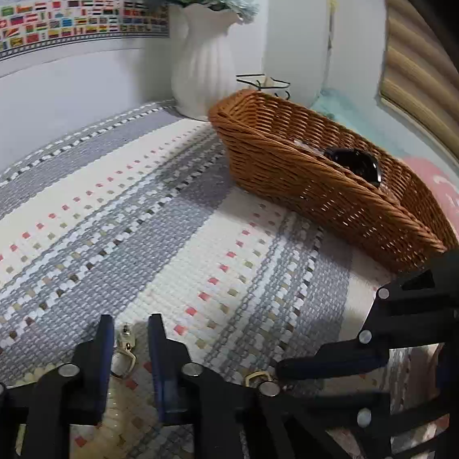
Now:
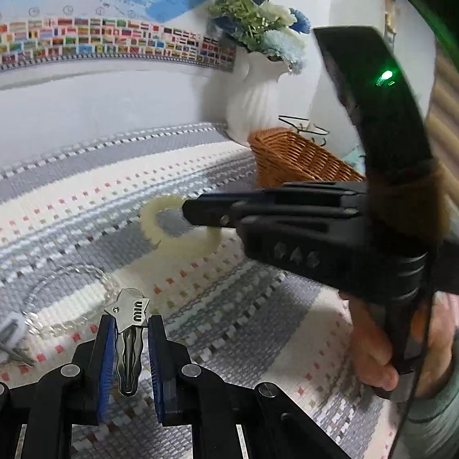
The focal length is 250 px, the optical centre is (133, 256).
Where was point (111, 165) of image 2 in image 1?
[30, 201]
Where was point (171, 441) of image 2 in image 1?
out of view
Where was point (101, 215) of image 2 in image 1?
[23, 290]
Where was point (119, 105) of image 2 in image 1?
[30, 113]
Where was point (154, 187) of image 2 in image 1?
[90, 219]
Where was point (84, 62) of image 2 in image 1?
out of view
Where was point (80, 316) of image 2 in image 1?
hidden
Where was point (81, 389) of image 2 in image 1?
on the gripper
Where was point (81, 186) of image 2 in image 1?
out of view
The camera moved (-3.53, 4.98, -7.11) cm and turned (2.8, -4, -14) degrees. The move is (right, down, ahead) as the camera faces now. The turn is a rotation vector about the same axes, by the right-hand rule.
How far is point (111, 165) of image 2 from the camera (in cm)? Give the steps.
Match in image 1: (30, 201)
Lens distortion: too large to triangulate
Estimated depth ≈ 27.1 cm
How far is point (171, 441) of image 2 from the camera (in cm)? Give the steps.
Match in image 1: out of view, so can't triangulate
Estimated depth ≈ 10.6 cm
